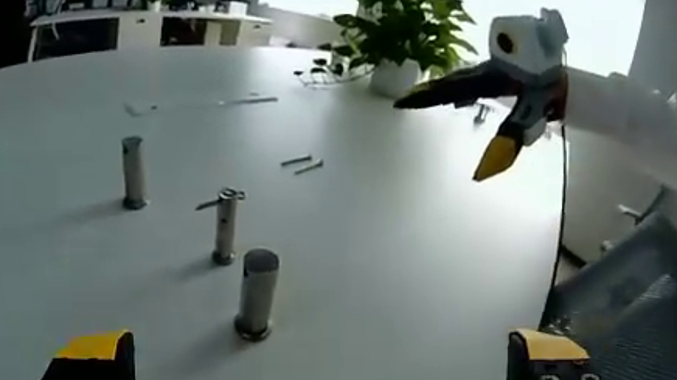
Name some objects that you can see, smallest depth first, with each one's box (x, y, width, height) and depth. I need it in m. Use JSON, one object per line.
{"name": "metal cylinder", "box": [234, 248, 45, 93], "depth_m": 0.168}
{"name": "metal cylinder", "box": [213, 188, 31, 77], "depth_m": 0.244}
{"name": "metal cylinder", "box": [123, 136, 25, 73], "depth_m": 0.270}

